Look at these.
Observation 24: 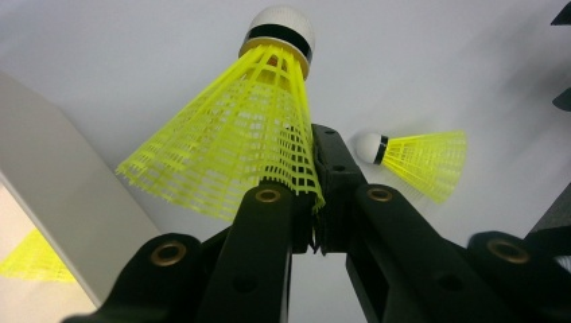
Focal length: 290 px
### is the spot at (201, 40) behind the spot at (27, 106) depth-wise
yep

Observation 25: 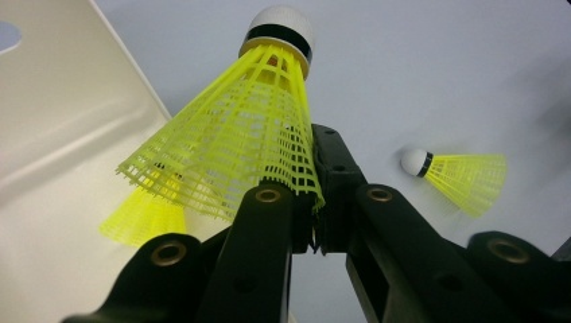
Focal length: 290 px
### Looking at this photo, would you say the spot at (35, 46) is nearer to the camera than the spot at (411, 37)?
yep

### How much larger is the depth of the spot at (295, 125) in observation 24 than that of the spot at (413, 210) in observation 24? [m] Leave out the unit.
0.023

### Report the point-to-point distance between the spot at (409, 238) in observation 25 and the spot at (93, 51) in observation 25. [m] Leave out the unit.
0.250

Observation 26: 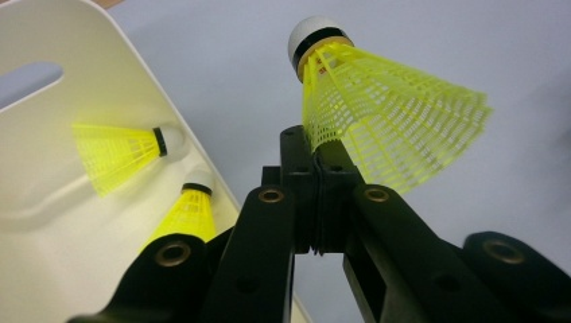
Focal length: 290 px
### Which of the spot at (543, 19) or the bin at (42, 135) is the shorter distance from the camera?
bin at (42, 135)

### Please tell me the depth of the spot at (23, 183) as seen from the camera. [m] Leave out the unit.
0.256

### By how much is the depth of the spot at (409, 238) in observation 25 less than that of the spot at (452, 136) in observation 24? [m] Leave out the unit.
0.171

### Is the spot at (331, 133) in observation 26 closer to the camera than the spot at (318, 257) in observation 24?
yep

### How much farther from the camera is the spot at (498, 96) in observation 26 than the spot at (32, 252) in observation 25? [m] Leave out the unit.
0.089

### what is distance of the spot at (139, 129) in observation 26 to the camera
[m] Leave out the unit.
0.252

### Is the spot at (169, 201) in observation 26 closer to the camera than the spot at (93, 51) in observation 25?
nope

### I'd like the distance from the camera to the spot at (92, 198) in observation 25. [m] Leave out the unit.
0.251

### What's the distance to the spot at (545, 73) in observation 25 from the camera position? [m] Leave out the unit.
0.357

